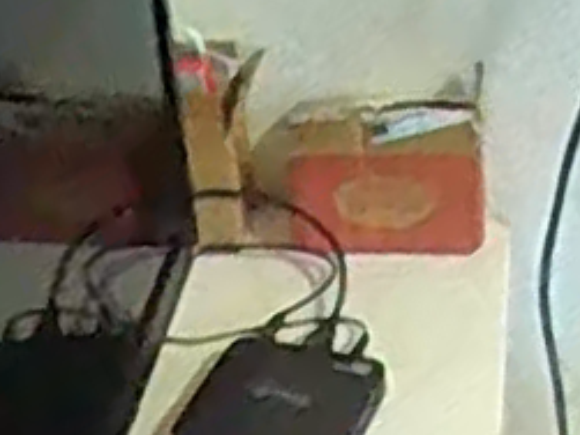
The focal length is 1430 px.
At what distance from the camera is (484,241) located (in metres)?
0.98

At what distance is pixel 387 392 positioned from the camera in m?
0.87

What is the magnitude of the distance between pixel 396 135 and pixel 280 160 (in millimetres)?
88

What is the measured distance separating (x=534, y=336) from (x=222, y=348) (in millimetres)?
248

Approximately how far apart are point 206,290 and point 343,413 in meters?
0.22

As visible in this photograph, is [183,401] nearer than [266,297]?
Yes

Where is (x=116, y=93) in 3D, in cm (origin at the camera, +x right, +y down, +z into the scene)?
(-12.0, -8.5, 100.1)

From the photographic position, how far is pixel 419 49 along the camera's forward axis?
3.344 ft

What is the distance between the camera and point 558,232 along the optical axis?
38.51 inches

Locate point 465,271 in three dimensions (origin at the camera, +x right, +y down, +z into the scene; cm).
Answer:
(12.2, 3.8, 98.5)

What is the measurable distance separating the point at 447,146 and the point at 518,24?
9.8 cm

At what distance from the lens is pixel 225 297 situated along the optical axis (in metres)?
1.03

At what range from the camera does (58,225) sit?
1032 millimetres

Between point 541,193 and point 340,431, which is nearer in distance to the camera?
point 340,431

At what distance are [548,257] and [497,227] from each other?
0.138 feet

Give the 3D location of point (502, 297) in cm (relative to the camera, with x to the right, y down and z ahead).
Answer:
(14.9, 5.6, 99.3)

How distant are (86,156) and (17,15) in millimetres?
107

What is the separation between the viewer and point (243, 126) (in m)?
1.04

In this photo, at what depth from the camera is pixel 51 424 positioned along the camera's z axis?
2.668 feet

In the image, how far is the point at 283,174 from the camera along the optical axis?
0.99 metres
